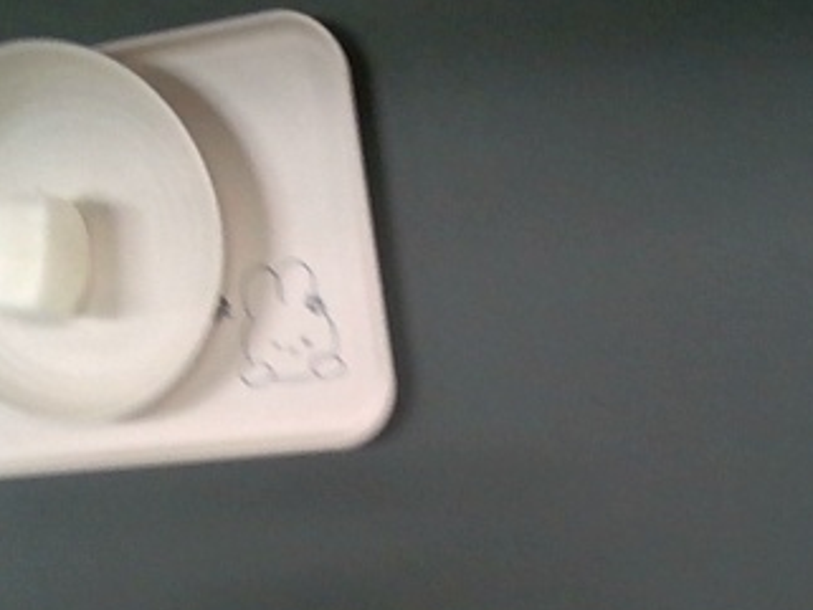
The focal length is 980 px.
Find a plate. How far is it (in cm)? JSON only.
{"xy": [36, 120], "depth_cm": 51.8}
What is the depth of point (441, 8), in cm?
46.7
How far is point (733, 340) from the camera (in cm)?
46.6
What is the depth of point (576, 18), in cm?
45.5
